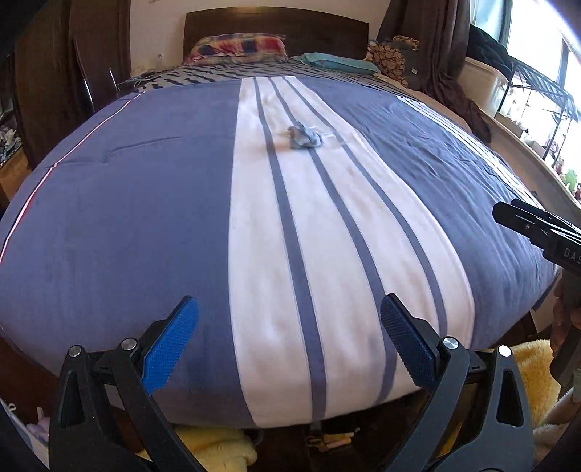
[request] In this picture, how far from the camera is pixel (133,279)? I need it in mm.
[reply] About 134 mm.
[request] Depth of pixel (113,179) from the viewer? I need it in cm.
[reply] About 20.9 cm.
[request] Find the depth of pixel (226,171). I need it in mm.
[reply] About 226 mm.
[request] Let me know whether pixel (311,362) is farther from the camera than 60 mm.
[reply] Yes.
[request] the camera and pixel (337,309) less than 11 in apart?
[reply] Yes.
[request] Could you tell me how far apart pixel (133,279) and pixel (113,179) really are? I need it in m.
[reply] About 0.166 m.
